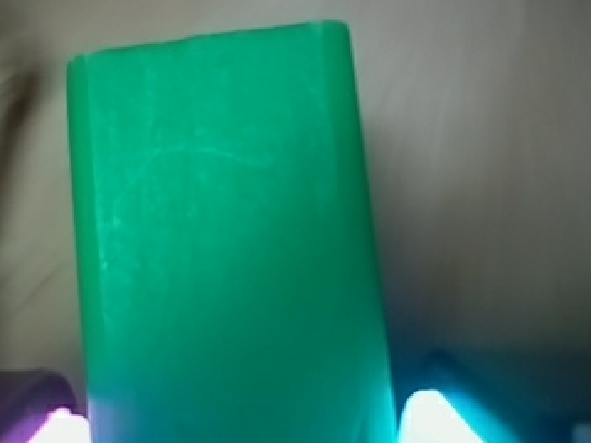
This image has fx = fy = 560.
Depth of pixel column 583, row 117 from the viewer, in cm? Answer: 8.8 cm.
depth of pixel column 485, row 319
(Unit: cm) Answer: 9.0 cm.
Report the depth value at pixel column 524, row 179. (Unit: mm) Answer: 89 mm.
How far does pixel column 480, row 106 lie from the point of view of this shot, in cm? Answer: 8.8 cm.
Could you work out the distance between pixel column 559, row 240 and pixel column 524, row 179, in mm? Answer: 11 mm.
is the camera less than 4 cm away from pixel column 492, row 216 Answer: No.
